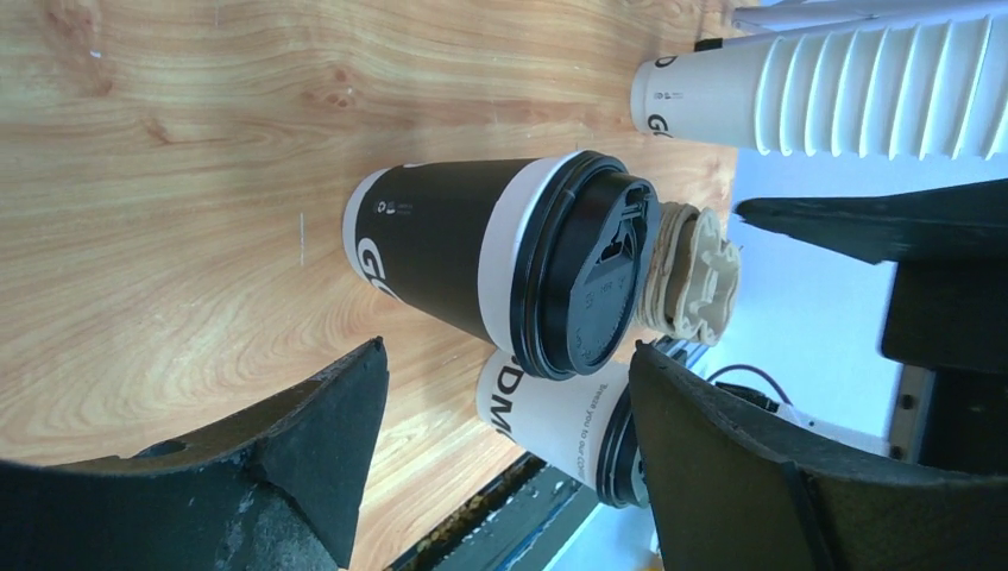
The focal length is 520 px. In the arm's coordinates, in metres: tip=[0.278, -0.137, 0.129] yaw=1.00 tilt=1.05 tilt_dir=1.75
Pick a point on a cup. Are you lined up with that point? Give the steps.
Cup: pixel (505, 243)
Going straight down, the gripper lands at: (285, 282)
Offset right in the image ≈ 0.022 m
Offset up in the image ≈ 0.026 m
Image right, in the arm's axes = (cos(yaw), sin(yaw)) = (cos(1.00), sin(1.00)) = (0.540, 0.841)
Image up, in the arm's axes = (-sin(yaw), cos(yaw)) = (-0.841, 0.540)
Move = offset right · image right + offset up · image up = 0.022 · (0.540, 0.841) + 0.026 · (-0.841, 0.540) = (-0.010, 0.033) m
Goal = tip + move = (0.278, -0.137) + (-0.010, 0.033) = (0.268, -0.104) m
Length of the move = √((-0.010)² + 0.033²) = 0.034 m
Lined up (within 0.02 m)? 0.034 ≥ 0.02, so no
